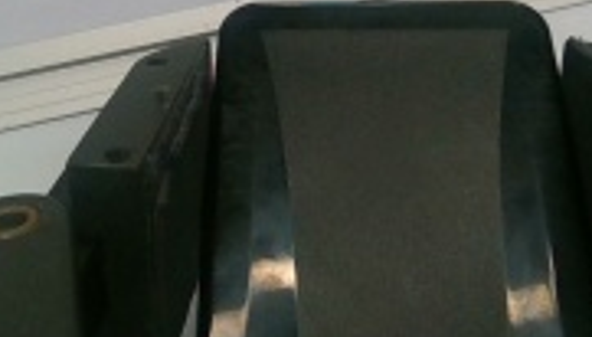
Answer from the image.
**Question:** Looking from the camera, how much further away is the point at x=106, y=11 than the black eraser at x=390, y=247?
[1] 13.7 cm
[2] 24.6 cm
[3] 7.6 cm
**Answer:** 3

**Question:** What distance is the point at x=384, y=181 from the camera at?
[1] 3.6 cm
[2] 7.9 cm
[3] 1.6 cm
[4] 17.3 cm
**Answer:** 2

**Question:** How far do you reckon the black eraser at x=390, y=247 is from the point at x=73, y=34?
[1] 8.9 cm
[2] 2.4 cm
[3] 4.6 cm
[4] 17.0 cm
**Answer:** 1

**Question:** Not the pixel distance, the real one: how far is the point at x=318, y=27 from the point at x=155, y=312?
[1] 6.2 cm
[2] 3.8 cm
[3] 1.5 cm
[4] 2.4 cm
**Answer:** 2

**Question:** What's the difference between how far the point at x=73, y=34 is and how far the point at x=276, y=197 is from the camera?
[1] 4.0 cm
[2] 5.9 cm
**Answer:** 2

**Question:** Can you estimate how far the point at x=384, y=181 is from the point at x=276, y=197? Use cm.
**Answer:** 1.2 cm

